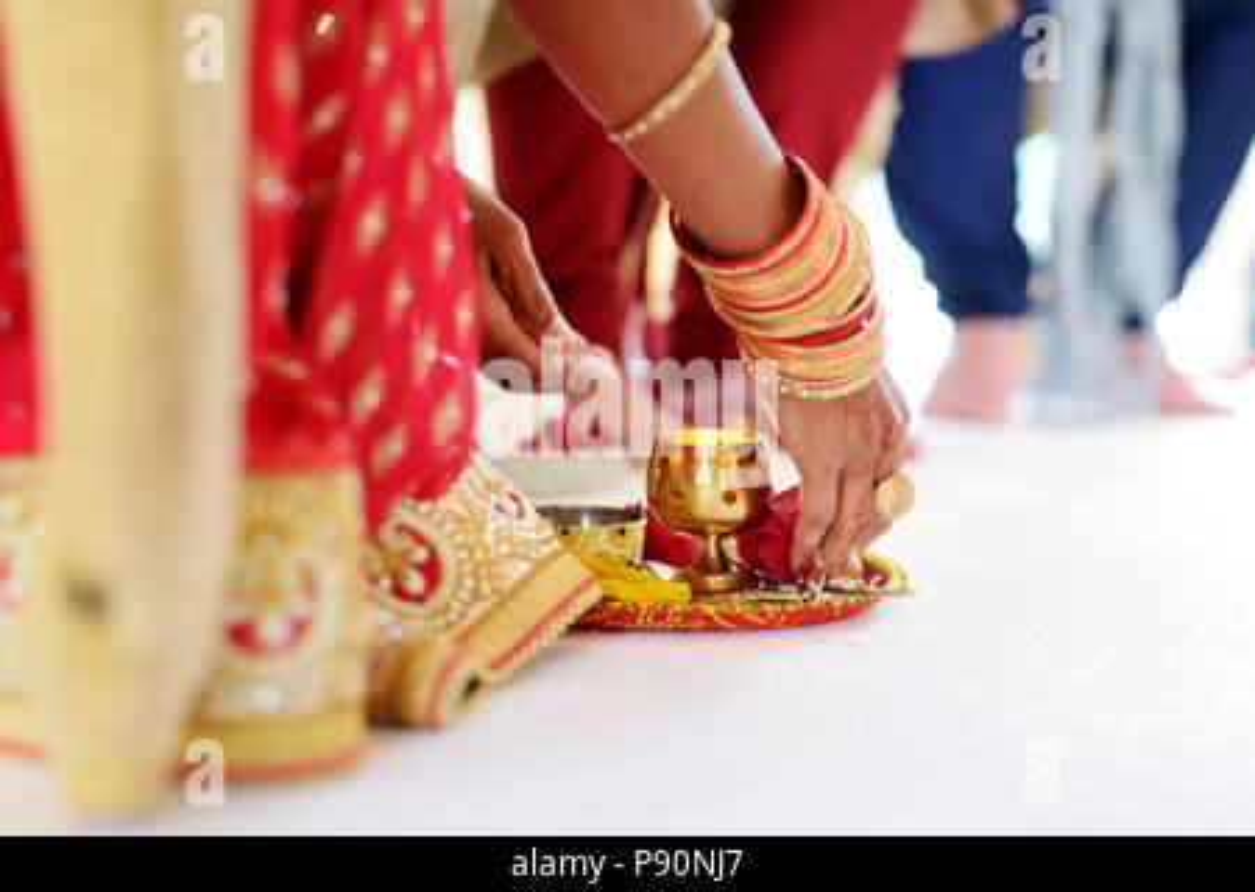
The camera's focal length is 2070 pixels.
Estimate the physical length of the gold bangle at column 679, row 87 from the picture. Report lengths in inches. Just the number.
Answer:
2.6
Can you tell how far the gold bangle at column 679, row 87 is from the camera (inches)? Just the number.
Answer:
33.9
